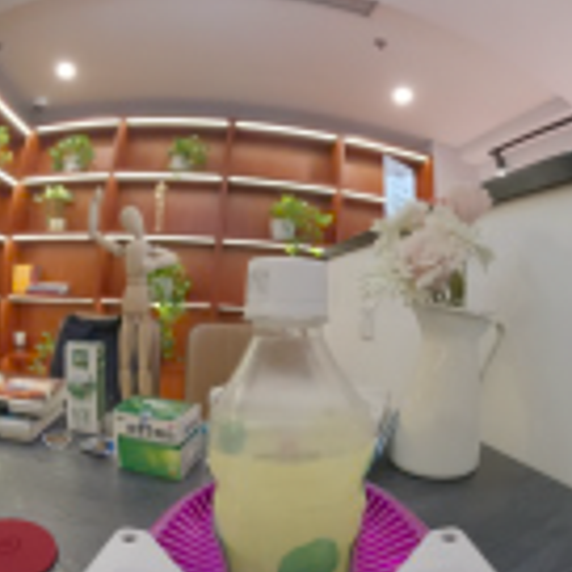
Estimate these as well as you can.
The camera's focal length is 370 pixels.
the red lid @ (x=10, y=548) depth: 6.3 inches
sensor-to-grey worktop @ (x=65, y=527) distance: 8.6 inches
straight-line distance the grey worktop @ (x=65, y=527) to the white vase @ (x=443, y=368): 16.9 inches
estimated depth of the white vase @ (x=443, y=368): 15.5 inches
